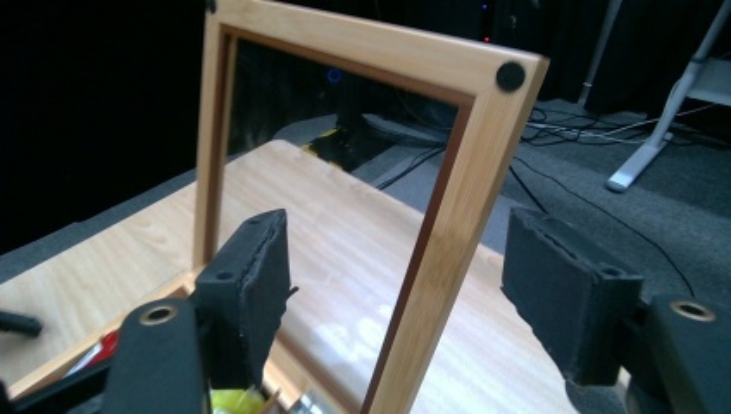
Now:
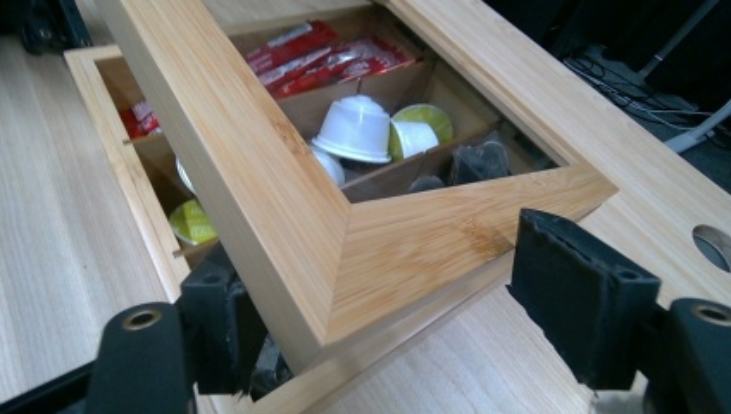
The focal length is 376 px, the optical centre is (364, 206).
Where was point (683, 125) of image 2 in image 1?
[640, 136]
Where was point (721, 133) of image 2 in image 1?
[680, 131]
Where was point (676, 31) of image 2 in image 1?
[591, 60]
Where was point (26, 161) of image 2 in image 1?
out of view
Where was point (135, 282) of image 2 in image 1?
out of view
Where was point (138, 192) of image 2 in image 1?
out of view
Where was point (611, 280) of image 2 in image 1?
on the gripper
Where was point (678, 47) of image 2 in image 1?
[599, 73]
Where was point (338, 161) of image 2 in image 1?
out of view
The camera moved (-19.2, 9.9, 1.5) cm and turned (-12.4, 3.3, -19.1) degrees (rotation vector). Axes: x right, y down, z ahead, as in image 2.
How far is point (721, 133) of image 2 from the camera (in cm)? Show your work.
Match in image 1: (680, 131)
Lens distortion: small
Corrected for the turn = (680, 131) rotated by (12.4, -3.3, 19.1) degrees = (675, 155)
Parallax in x = 675 − 721 = -46 px
Pixels from centre = 675 − 364 = 311 px
Depth = (focal length × move right − pixels from centre × move ahead) / parallax = (376 × (-19.2) − 311 × 1.5) / (-46) = (-7219.2 − 466.5) / (-46) = -7685.7 / (-46) = 167.1 cm
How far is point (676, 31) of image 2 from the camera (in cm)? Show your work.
Match in image 1: (591, 60)
Lens distortion: small
Corrected for the turn = (591, 60) rotated by (12.4, -3.3, 19.1) degrees = (631, 54)
Parallax in x = 631 − 676 = -45 px
Pixels from centre = 631 − 364 = 267 px
Depth = (focal length × move right − pixels from centre × move ahead) / parallax = (376 × (-19.2) − 267 × 1.5) / (-45) = (-7219.2 − 400.5) / (-45) = -7619.7 / (-45) = 169.3 cm
